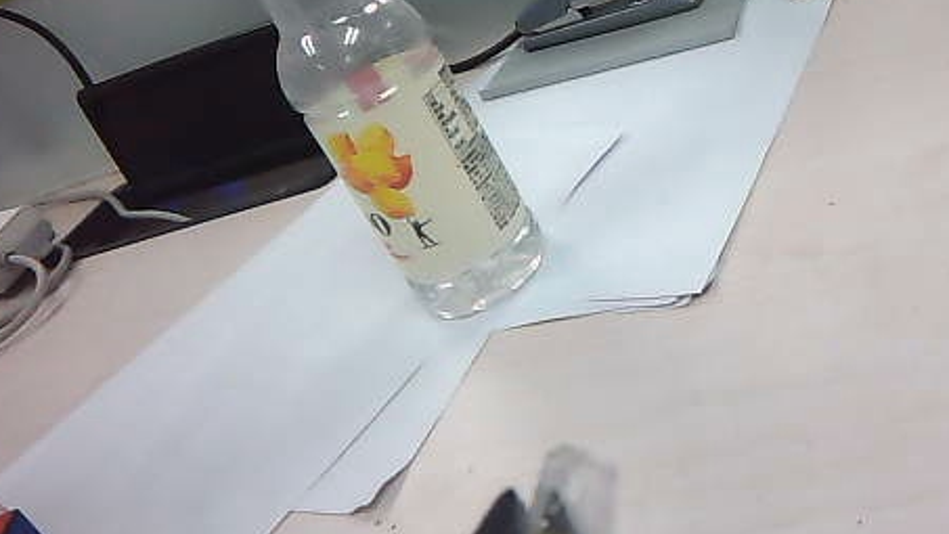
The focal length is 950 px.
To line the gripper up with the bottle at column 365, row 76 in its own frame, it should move 3.8 in left and 3.7 in down.
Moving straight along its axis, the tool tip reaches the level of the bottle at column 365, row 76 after 10.6 in.
